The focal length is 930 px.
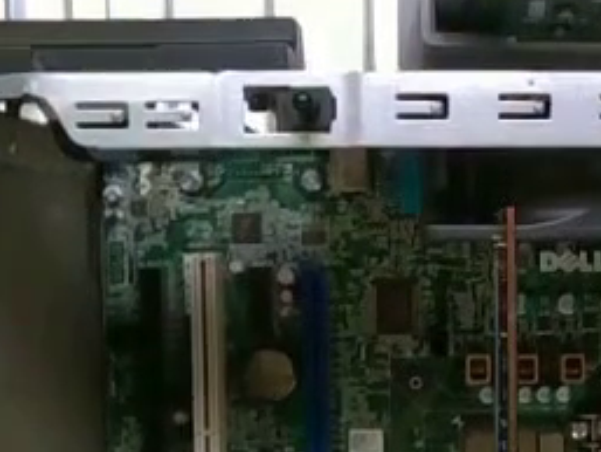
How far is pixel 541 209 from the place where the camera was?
21.2 cm

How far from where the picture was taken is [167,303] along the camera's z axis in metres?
0.365

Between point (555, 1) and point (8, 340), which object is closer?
point (8, 340)

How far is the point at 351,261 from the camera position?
35.9cm

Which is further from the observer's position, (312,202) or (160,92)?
(312,202)

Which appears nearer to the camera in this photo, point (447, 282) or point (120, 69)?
point (120, 69)

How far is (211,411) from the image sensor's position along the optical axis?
349 mm

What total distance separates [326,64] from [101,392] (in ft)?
0.504

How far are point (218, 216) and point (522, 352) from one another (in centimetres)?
12.8

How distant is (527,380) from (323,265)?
0.089 meters

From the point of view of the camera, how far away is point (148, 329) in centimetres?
36.6

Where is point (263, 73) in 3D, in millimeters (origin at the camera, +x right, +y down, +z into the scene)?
(-7, -32, 205)

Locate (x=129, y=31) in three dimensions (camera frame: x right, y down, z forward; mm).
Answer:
(-42, -48, 244)

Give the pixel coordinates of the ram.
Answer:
[506, 382]

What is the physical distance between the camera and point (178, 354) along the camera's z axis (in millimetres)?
363

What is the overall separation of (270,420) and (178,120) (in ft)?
0.601

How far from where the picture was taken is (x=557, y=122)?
7.73 inches

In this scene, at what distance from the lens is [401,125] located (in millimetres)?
200
